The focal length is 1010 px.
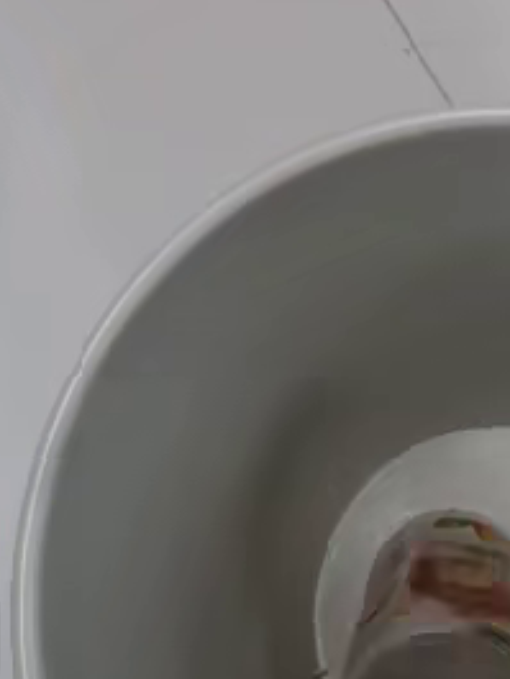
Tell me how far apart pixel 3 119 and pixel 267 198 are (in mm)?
343

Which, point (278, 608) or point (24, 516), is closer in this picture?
point (24, 516)

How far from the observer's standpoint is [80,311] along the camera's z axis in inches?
19.87

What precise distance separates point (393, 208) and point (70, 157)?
0.303 m

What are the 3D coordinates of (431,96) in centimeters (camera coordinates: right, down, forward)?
(9.0, -12.4, 49.8)

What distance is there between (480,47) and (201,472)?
298mm

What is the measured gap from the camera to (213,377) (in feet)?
0.962

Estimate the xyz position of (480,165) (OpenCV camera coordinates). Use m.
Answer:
(0.058, -0.045, 0.254)

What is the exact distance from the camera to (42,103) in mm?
549

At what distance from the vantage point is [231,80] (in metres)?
0.528

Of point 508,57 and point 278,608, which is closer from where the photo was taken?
point 278,608

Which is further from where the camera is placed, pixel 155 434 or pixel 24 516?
pixel 155 434

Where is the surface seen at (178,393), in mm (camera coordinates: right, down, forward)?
(-20, 14, 281)

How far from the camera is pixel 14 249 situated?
1.719 ft

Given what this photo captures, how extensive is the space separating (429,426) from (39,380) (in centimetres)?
19.0

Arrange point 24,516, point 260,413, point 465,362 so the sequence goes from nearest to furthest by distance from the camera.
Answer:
point 24,516 < point 260,413 < point 465,362

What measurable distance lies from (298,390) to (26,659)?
140mm

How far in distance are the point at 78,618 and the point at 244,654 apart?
11.0 cm

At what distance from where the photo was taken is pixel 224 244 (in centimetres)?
25.5

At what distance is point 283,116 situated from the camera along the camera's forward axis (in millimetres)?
514

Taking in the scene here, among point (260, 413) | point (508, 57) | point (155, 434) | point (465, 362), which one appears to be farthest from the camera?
point (508, 57)

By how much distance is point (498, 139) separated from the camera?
0.246m

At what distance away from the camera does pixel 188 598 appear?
30.8cm
